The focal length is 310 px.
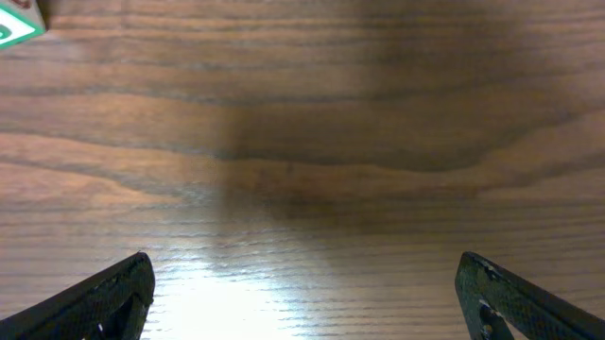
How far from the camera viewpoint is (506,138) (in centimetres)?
14.6

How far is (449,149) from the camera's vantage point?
145 mm

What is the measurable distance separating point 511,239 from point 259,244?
119 mm

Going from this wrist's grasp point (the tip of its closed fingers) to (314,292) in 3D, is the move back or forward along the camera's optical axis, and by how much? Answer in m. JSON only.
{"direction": "forward", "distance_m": 0.046}

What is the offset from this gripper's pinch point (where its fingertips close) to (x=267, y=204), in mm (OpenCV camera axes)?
(-15, -18, 48)

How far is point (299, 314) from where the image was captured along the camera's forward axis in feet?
0.460

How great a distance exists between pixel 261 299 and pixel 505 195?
125mm

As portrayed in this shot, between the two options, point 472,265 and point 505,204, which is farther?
point 505,204

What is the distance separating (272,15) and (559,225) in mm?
170

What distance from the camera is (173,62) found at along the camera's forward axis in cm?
14.5

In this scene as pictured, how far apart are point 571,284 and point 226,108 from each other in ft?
0.599

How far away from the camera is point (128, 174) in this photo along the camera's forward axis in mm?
142

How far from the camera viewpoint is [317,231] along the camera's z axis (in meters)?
0.142

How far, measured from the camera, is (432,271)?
0.142 meters

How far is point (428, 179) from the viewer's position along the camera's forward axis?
144 mm

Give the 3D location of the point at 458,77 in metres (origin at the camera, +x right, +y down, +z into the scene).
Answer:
(0.077, -0.044, 0.147)

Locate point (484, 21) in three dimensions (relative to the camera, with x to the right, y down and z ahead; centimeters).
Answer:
(9.1, -7.3, 14.9)

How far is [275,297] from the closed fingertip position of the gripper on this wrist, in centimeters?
5.3

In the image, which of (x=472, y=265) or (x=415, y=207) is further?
(x=415, y=207)

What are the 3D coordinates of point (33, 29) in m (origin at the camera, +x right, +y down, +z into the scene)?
(-0.124, -0.065, 0.142)

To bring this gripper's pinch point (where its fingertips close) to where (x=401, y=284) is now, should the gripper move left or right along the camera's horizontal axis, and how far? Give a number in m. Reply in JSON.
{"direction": "right", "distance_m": 0.047}

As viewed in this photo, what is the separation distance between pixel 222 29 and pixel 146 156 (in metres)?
0.070

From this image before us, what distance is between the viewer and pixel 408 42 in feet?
0.485

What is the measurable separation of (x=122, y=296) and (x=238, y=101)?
0.094 meters

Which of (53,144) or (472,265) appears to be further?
(53,144)
